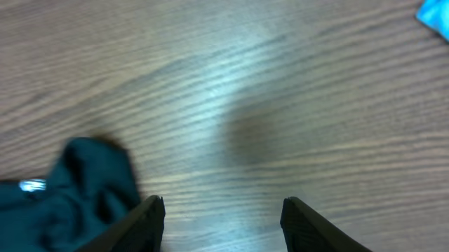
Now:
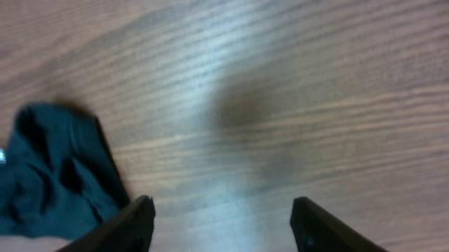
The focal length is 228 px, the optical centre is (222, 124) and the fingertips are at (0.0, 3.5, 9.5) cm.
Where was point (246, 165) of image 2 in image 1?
[260, 201]
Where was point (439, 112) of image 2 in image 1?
[447, 155]
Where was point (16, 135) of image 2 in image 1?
[59, 167]
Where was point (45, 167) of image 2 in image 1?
[80, 198]
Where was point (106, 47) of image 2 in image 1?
[135, 90]
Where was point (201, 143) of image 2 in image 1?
[217, 179]
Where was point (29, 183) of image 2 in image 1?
[63, 213]
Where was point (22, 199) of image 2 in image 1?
[55, 229]
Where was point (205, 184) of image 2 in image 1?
[220, 219]
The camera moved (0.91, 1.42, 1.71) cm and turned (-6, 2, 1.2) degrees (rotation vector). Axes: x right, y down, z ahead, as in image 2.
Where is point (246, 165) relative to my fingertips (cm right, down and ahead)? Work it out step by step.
Same point in image 1: (260, 201)
Lens distortion: small
With the camera's turn undone = (260, 201) rotated by (6, -2, -1.2) degrees = (252, 174)
Shift in y = 174 - 165 = 9 px, too small to triangulate
Depth ≈ 23.7 cm
Right of the camera = (x - centre x) · depth / focal length = (246 - 222) · 23.7 / 228 = 2.5 cm
Down from the camera = (y - centre y) · depth / focal length = (165 - 124) · 23.7 / 228 = 4.3 cm
From the fingertips = (right, down, depth) - fingertips = (2.5, 4.3, 23.7) - (0.0, 3.5, 9.5) = (2.5, 0.8, 14.2) cm
If I closed now, would that point be between the fingertips? no
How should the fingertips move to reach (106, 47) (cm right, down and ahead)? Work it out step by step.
Same point in image 1: (135, 90)
Lens distortion: small
With the camera's turn undone = (135, 90) rotated by (6, -2, -1.2) degrees = (123, 66)
Shift in y = 66 - 47 = 19 px
Pixels from centre = 66 - 124 = -58 px
Depth = (focal length · move down - pixels from centre · move ahead) / shift = (228 · 1.42 - (-58) · 1.71) / 19 = (323.76 - (-99.18)) / 19 = 422.94 / 19 = 22.3 cm
Right of the camera ≈ -11.5 cm
Down from the camera ≈ -7.6 cm
From the fingertips = (right, down, depth) - fingertips = (-11.5, -7.6, 22.3) - (0.0, 3.5, 9.5) = (-11.5, -11.1, 12.8) cm
If I closed now, would that point be between the fingertips? no
